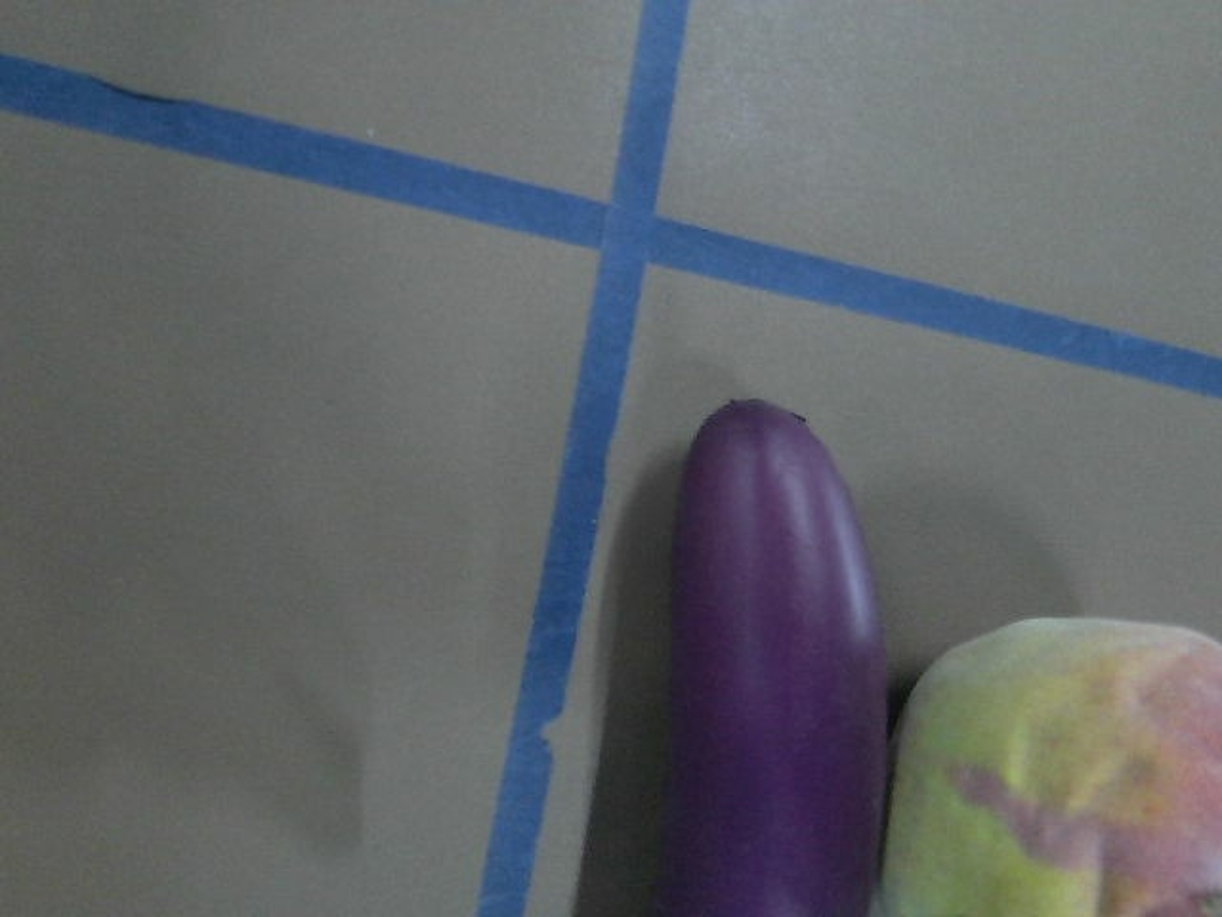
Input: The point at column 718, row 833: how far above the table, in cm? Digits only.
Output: 3.3
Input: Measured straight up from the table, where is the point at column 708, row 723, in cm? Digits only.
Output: 2.9
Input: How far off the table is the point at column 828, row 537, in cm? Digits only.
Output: 3.2
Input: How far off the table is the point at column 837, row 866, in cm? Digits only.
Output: 3.9
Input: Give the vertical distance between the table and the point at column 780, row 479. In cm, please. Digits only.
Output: 3.0
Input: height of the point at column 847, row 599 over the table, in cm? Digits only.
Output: 3.4
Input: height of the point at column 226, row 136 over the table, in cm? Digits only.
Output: 0.0
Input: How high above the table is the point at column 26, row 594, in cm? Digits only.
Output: 0.0
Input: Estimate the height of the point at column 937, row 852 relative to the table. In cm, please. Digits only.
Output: 4.3
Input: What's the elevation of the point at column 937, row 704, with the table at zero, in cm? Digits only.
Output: 3.4
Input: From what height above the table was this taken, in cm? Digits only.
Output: 17.9
